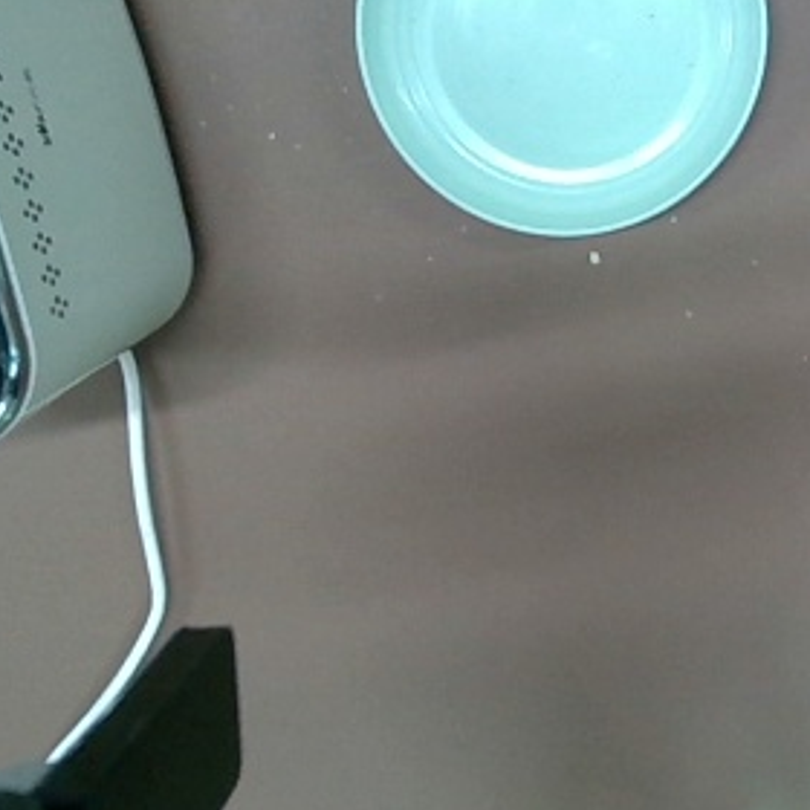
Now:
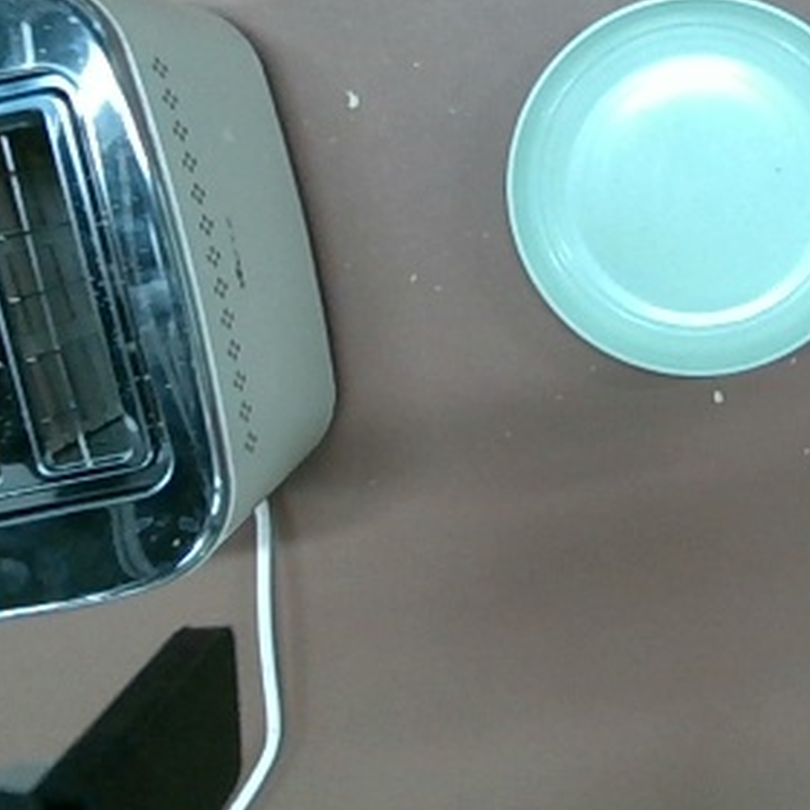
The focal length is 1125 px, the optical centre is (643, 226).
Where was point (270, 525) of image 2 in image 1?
[141, 390]
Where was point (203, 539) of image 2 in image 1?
[4, 407]
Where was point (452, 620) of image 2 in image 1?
[331, 485]
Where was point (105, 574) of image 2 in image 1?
out of view
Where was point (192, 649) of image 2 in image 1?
on the gripper
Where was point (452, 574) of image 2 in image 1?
[329, 439]
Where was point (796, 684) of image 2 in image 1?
[683, 547]
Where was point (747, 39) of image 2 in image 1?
out of view
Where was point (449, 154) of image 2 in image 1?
[302, 3]
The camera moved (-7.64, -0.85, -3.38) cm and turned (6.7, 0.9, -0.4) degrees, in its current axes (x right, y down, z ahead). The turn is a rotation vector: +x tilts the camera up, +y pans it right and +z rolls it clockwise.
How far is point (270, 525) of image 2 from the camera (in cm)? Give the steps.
In image 1: (141, 390)
Lens distortion: small
With the camera's turn undone = (141, 390) rotated by (-6.7, -0.9, 0.4) degrees = (105, 525)
Shift in x = 105 - 270 = -165 px
Pixels from centre = 105 - 643 = -538 px
Depth = (focal length · move right - pixels from centre · move ahead) / shift = (1125 · (-7.64) - (-538) · (-3.38)) / (-165) = (-8595 - 1818.44) / (-165) = -10413.44 / (-165) = 63.1 cm
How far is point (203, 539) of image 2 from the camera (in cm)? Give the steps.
In image 1: (4, 407)
Lens distortion: small
With the camera's turn undone = (4, 407) rotated by (-6.7, -0.9, 0.4) degrees = (-39, 543)
Shift in x = -39 - 203 = -242 px
Pixels from centre = -39 - 643 = -682 px
Depth = (focal length · move right - pixels from centre · move ahead) / shift = (1125 · (-7.64) - (-682) · (-3.38)) / (-242) = (-8595 - 2305.16) / (-242) = -10900.16 / (-242) = 45.0 cm
